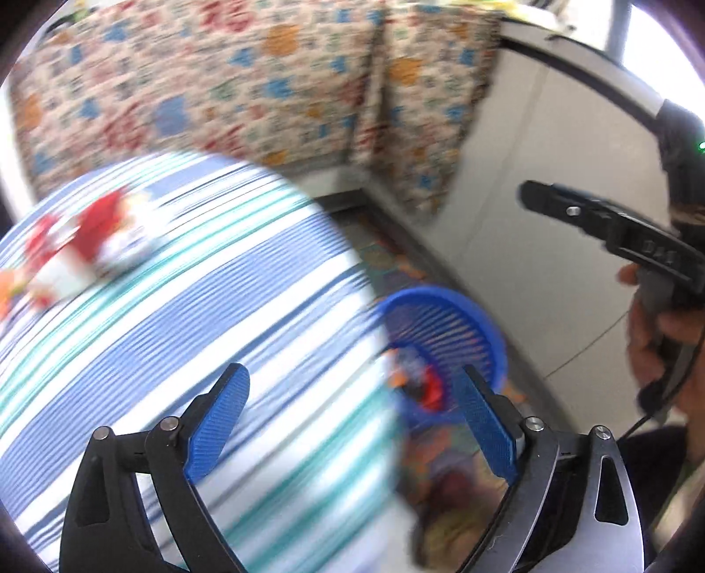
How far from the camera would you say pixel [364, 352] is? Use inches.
approximately 6.7 inches
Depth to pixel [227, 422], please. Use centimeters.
approximately 8.8 centimeters
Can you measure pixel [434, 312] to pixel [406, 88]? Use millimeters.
approximately 549 millimeters
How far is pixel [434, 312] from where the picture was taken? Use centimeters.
approximately 52.8 centimeters
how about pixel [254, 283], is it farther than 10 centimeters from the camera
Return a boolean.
true
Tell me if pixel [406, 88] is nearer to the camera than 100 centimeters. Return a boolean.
true
